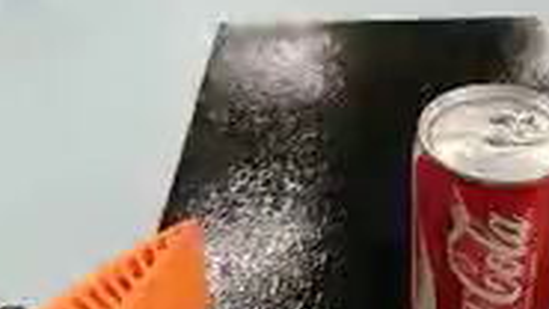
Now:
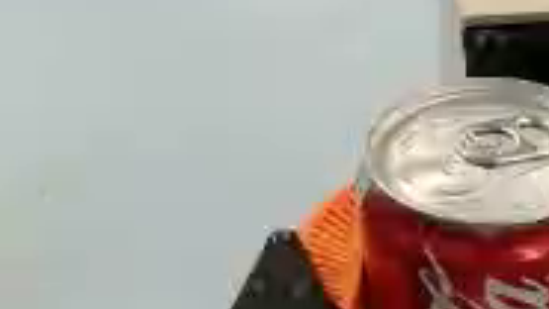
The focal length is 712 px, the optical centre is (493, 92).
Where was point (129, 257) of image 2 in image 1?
out of view
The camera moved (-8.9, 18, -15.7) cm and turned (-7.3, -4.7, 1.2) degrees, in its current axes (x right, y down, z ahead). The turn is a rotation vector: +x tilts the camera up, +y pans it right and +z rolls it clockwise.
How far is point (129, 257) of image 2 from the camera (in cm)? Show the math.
Same point in image 1: out of view, so can't triangulate
Depth ≈ 117.1 cm
